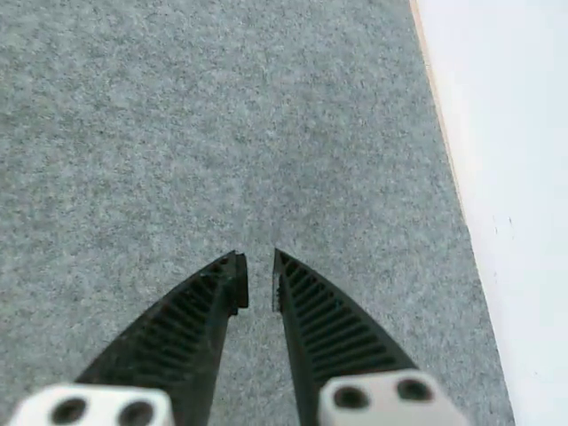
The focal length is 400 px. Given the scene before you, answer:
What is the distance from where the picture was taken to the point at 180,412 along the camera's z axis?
0.252ft

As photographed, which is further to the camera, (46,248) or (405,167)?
(405,167)

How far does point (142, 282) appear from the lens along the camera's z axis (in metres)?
0.24

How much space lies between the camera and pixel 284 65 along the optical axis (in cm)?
29.1

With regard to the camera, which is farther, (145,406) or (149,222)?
(149,222)

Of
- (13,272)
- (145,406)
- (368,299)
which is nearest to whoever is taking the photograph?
(145,406)

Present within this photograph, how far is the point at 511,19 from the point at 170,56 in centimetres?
23.6

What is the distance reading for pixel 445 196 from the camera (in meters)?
0.33

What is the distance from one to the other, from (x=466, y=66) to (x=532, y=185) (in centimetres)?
10.5

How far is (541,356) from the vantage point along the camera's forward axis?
0.30 m

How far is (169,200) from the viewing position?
251 mm

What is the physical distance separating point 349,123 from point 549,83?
5.24 inches

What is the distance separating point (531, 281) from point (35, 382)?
0.33 meters

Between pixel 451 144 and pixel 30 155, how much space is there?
0.30 meters

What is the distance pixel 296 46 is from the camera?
29.8cm

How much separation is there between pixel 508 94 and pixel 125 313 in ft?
0.97

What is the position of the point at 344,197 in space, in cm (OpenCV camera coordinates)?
(4.8, -0.7, 29.2)

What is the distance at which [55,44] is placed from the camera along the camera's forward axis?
241 mm

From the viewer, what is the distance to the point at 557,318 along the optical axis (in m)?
0.29

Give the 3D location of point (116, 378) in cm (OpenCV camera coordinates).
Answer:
(-3.2, 3.4, 8.1)

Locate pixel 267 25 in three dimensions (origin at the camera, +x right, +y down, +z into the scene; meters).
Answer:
(-0.008, -0.131, 0.292)

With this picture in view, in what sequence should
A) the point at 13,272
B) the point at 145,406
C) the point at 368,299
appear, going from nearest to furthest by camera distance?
the point at 145,406 < the point at 13,272 < the point at 368,299

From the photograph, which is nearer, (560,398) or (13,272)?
(13,272)
